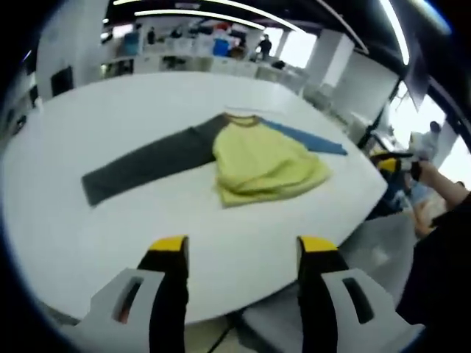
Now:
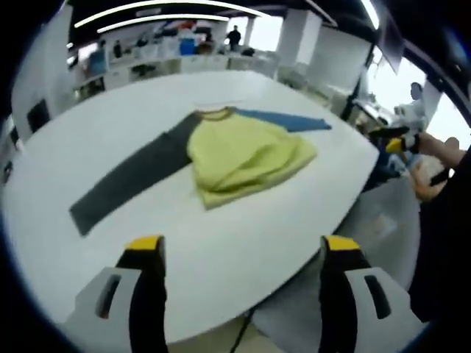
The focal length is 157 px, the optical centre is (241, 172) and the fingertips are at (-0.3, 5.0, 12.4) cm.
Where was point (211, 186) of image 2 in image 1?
[232, 187]
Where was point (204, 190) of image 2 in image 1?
[225, 189]
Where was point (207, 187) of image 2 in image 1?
[229, 187]
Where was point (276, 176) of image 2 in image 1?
[292, 189]
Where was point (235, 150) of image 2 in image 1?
[258, 158]
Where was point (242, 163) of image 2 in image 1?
[263, 172]
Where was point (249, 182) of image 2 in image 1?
[266, 190]
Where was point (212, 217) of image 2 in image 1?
[228, 216]
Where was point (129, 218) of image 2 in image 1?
[145, 200]
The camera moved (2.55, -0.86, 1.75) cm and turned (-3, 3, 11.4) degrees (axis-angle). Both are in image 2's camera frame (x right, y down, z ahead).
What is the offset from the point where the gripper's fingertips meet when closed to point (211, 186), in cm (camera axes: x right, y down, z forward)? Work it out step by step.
Match in image 1: (232, 187)
Lens distortion: small
With the camera's turn undone = (232, 187) rotated by (3, -3, -11.4) degrees = (226, 181)
Disparity in x = 226 - 211 = 15 px
Pixels from centre = 226 - 241 = -15 px
Depth = (focal length * move right - pixels from centre * move ahead) / disparity = (157 * 2.55 - (-15) * 1.75) / 15 = (400.35 - (-26.25)) / 15 = 426.6 / 15 = 28.4 cm
Right of the camera ≈ -5.6 cm
Down from the camera ≈ 2.6 cm
Offset = (right, down, depth) - fingertips = (-5.6, 2.6, 28.4) - (-0.3, 5.0, 12.4) = (-5.3, -2.4, 16.0) cm
Would the fingertips close on that exact spot? no
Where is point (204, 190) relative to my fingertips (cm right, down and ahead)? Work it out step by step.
Match in image 1: (225, 189)
Lens distortion: small
With the camera's turn undone = (225, 189) rotated by (3, -3, -11.4) degrees = (220, 184)
Disparity in x = 220 - 204 = 16 px
Pixels from centre = 220 - 241 = -21 px
Depth = (focal length * move right - pixels from centre * move ahead) / disparity = (157 * 2.55 - (-21) * 1.75) / 16 = (400.35 - (-36.75)) / 16 = 437.1 / 16 = 27.3 cm
Right of the camera ≈ -6.6 cm
Down from the camera ≈ 3.1 cm
Offset = (right, down, depth) - fingertips = (-6.6, 3.1, 27.3) - (-0.3, 5.0, 12.4) = (-6.3, -1.9, 14.9) cm
Would the fingertips close on that exact spot? no
